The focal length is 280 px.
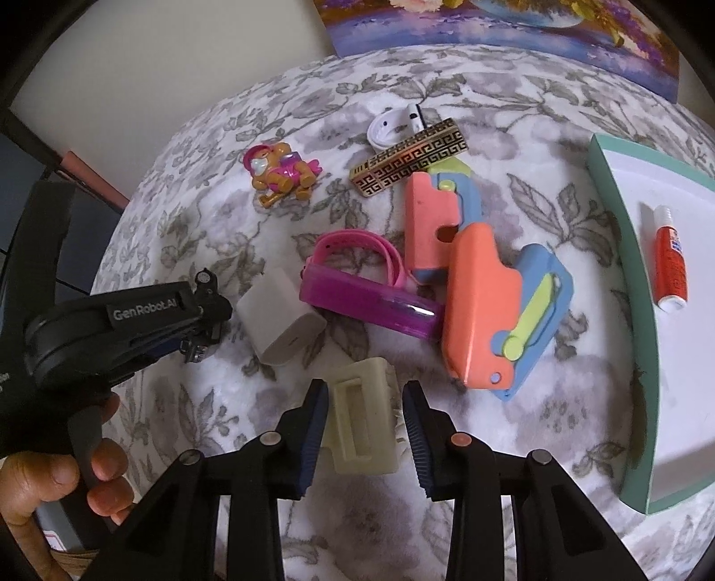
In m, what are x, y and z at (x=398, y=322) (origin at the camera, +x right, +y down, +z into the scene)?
(0.017, 0.004, 0.127)

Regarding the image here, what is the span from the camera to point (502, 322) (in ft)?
0.341

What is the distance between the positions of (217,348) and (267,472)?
0.488 ft

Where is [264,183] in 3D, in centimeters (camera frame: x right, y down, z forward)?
(-8.5, -11.5, 21.0)

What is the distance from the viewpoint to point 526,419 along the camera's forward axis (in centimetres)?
11.1

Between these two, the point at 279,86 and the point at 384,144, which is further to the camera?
the point at 279,86

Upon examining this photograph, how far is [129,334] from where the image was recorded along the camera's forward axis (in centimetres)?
8.0

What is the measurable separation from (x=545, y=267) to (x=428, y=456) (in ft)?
0.319

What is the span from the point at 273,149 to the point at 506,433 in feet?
0.861

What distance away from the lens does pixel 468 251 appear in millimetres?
105

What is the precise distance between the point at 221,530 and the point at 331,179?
0.289 m

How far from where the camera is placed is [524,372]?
0.106m

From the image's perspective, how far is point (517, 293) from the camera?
104 mm

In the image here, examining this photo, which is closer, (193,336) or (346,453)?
(346,453)

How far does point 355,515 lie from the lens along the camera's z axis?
4.76 inches

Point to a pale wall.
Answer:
[148,72]

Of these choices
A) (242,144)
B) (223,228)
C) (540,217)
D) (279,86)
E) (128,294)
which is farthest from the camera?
(279,86)

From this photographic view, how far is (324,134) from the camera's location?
0.723ft
